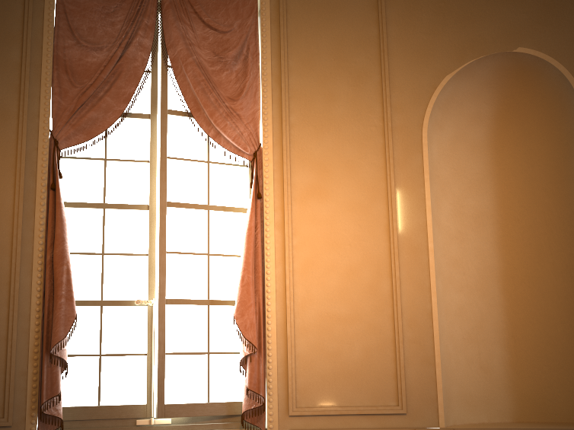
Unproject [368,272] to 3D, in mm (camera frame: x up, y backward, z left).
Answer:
(-358, -4158, -501)

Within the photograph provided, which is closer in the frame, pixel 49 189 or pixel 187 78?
pixel 49 189

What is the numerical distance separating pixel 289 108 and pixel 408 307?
149 centimetres

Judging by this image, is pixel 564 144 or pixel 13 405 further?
pixel 564 144

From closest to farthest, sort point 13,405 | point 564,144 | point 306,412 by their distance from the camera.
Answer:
point 13,405 < point 306,412 < point 564,144

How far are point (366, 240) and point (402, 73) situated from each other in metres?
1.11

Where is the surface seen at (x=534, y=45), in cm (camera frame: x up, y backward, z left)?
(102, -415, -150)

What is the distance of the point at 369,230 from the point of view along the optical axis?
4.22m

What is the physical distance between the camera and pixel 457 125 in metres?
4.54

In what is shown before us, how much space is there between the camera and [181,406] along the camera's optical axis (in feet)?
13.2

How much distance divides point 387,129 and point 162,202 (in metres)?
1.50

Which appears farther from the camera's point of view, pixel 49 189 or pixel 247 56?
pixel 247 56

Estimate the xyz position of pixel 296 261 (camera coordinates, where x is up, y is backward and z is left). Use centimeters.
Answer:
(-29, -421, -6)

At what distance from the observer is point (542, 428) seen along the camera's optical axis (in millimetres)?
3713

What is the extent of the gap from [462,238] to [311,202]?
1.02 m

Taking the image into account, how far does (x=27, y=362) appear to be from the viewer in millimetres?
3734

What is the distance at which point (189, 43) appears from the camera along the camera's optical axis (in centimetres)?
451

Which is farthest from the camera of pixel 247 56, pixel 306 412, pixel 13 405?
pixel 247 56

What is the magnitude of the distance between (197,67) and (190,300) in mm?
1513

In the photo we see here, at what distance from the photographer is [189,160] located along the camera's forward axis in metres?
4.44

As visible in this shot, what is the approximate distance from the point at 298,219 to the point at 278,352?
2.77 ft

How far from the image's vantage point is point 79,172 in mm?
4333

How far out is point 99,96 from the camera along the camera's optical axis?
4.23 m
